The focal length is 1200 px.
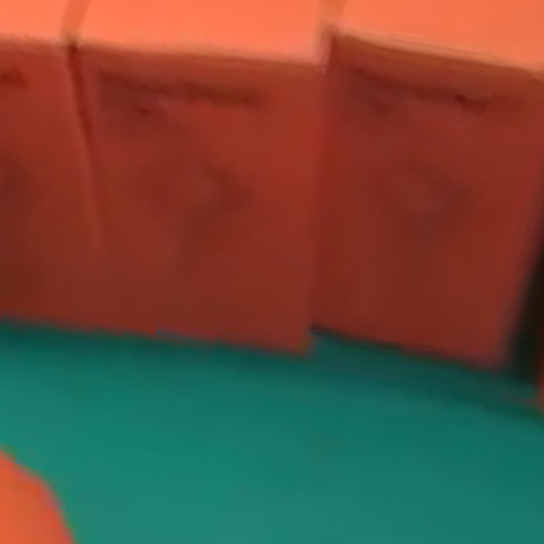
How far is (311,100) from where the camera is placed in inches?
15.64

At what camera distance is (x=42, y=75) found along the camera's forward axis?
1.333 feet

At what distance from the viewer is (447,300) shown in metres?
0.47

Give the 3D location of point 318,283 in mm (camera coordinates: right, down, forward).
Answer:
(18, 4, 478)

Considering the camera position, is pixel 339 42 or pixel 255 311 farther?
pixel 255 311

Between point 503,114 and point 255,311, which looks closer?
point 503,114

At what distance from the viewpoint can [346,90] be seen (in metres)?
0.39

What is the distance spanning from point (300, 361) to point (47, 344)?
0.375 ft

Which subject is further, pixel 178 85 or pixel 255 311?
pixel 255 311

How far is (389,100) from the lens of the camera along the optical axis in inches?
15.81

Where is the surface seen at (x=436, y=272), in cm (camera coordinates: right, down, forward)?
(6.2, 0.0, 46.4)

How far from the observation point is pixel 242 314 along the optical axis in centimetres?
50.1

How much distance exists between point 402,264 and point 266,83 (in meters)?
0.10

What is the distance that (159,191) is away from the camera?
44.6 centimetres

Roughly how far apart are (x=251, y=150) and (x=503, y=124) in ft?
0.28

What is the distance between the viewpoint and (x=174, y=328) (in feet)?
1.70

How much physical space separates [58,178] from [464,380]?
0.19 meters

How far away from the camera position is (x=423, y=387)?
1.688 feet

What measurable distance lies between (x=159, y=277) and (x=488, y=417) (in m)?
0.15

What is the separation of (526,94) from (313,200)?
90 millimetres

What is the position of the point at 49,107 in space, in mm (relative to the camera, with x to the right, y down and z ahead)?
(-79, -58, 419)
